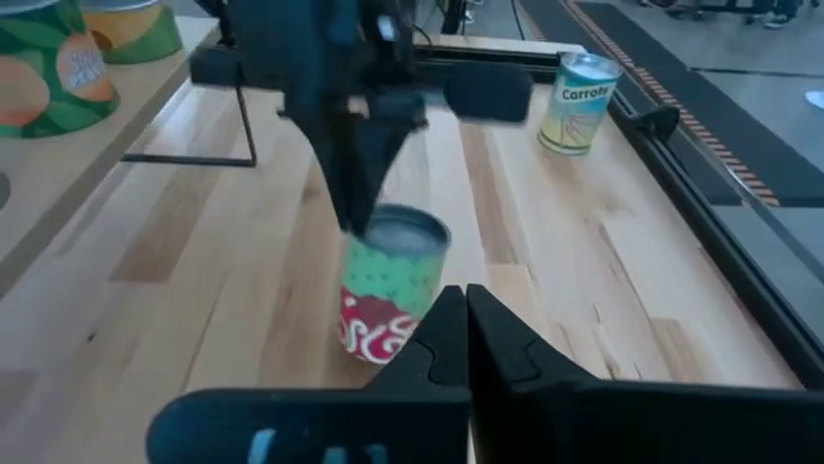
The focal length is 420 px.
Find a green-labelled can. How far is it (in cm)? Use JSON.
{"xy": [393, 266], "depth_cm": 24.1}
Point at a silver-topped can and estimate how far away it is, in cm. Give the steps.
Position in the image: (587, 71)
Endpoints: (551, 95), (604, 112)
Apparent span = √((604 − 551)² + (112 − 95)²) = 56 px
Real span ≈ 6.2 cm
Distance from the camera = focal length × real span ÷ apparent span = 420 × 6.2 ÷ 56 = 46.5 cm
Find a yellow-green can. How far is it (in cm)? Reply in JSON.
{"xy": [133, 26], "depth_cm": 26.5}
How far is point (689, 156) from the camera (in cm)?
227.4
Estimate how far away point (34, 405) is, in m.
0.26
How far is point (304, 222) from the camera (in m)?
0.40
